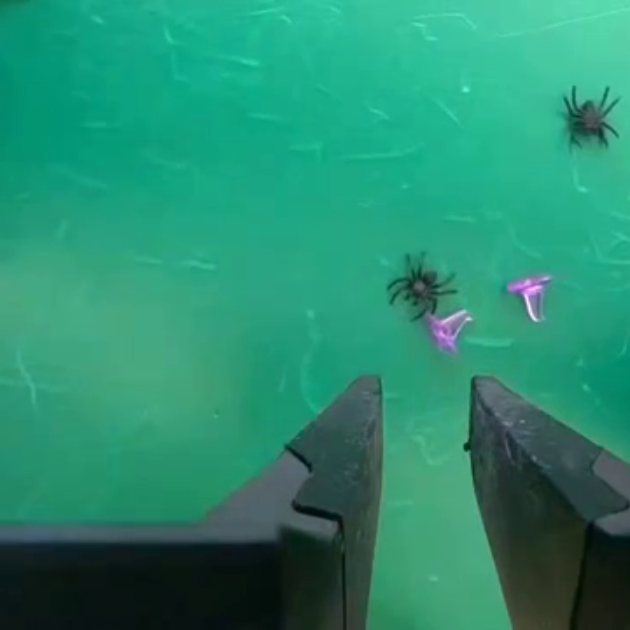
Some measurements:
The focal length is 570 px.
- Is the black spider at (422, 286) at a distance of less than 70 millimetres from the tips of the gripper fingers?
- no
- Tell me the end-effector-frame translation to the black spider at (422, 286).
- right: 8 millimetres, down: 30 millimetres, forward: 170 millimetres
